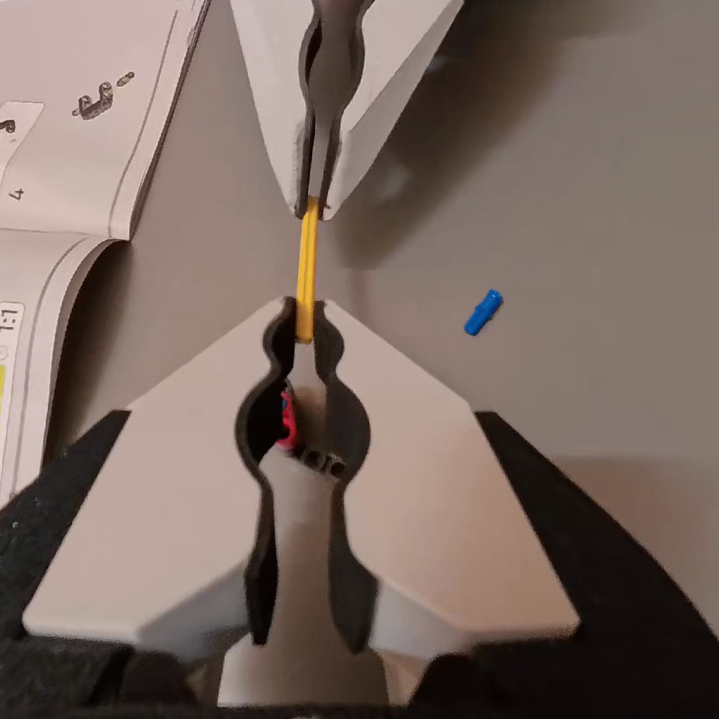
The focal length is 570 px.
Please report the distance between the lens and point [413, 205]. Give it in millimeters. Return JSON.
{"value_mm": 210}
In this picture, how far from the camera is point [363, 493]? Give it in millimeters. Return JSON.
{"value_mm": 82}
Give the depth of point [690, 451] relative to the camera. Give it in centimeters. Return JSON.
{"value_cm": 17.2}
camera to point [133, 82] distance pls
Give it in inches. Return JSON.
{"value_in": 9.4}
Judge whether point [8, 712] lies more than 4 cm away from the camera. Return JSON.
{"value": true}
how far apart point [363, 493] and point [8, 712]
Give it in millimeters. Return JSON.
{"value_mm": 48}
